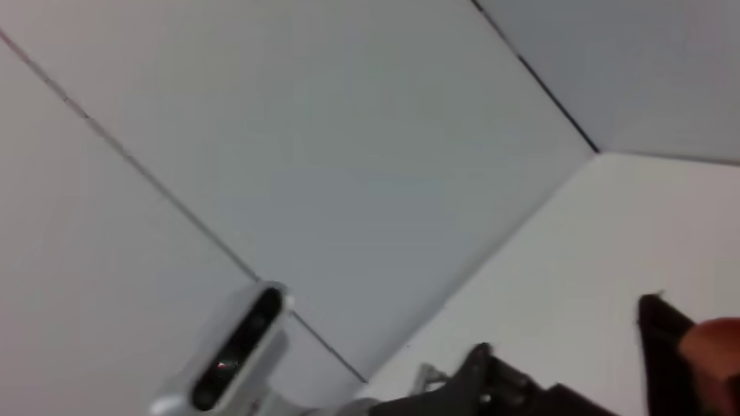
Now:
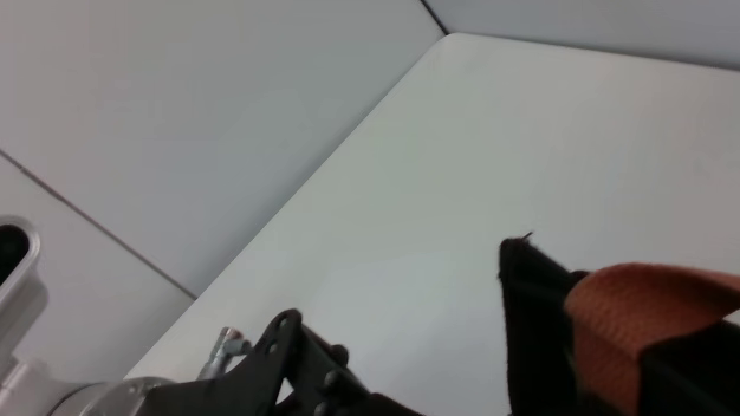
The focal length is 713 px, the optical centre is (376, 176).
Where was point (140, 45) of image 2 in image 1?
[345, 165]
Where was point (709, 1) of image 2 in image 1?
out of view
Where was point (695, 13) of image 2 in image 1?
out of view
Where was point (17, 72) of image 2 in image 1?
[254, 185]
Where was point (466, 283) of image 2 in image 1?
[626, 373]
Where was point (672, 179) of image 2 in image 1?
out of view
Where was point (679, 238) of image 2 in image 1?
out of view
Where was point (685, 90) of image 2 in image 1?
out of view
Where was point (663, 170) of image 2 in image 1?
out of view
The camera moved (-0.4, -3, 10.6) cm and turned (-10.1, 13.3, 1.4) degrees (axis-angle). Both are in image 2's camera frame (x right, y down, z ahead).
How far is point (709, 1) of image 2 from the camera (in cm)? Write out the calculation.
In image 1: out of view, so can't triangulate
Depth ≈ 47.4 cm
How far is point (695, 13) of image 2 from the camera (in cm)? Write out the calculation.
In image 1: out of view, so can't triangulate
Depth ≈ 49.3 cm
